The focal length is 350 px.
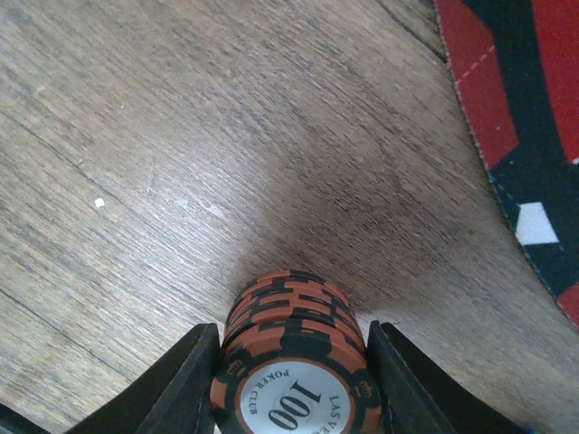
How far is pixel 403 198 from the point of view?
0.320 ft

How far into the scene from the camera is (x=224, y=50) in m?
0.092

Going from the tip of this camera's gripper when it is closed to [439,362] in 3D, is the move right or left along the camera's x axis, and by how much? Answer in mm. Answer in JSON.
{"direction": "right", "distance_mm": 46}

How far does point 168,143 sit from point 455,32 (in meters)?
0.079

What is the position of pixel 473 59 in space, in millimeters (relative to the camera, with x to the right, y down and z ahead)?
(45, -38, 85)

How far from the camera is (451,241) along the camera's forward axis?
9.9cm

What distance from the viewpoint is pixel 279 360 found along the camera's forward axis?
0.254 ft

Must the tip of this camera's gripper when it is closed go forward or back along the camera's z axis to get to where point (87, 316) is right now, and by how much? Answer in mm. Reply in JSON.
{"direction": "forward", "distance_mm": 21}

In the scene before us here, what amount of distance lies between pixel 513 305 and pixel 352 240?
52 millimetres

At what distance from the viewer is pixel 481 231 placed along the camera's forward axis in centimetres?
9.8

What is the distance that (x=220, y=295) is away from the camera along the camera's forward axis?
110mm

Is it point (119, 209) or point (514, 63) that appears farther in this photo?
point (119, 209)

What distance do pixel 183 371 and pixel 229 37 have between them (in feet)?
0.261

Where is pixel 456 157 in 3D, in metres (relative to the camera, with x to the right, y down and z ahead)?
(0.045, -0.016, 0.094)

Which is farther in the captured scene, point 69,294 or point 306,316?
point 69,294

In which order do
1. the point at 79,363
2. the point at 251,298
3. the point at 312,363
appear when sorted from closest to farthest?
the point at 312,363, the point at 251,298, the point at 79,363

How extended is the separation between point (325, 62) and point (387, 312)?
0.074 meters

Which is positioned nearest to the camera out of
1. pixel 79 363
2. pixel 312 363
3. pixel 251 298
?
pixel 312 363

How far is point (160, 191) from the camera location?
4.05 inches

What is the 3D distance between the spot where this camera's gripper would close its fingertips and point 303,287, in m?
0.016

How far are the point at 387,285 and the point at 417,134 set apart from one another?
0.044 metres

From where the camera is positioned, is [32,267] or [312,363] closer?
[312,363]

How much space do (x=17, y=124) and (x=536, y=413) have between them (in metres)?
0.182

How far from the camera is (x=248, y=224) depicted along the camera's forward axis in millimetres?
103

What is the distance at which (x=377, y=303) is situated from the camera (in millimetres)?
106

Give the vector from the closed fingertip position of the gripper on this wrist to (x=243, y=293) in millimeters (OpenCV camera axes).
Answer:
(-15, -12, 9)

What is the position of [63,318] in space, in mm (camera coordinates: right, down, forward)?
(-75, 34, 117)
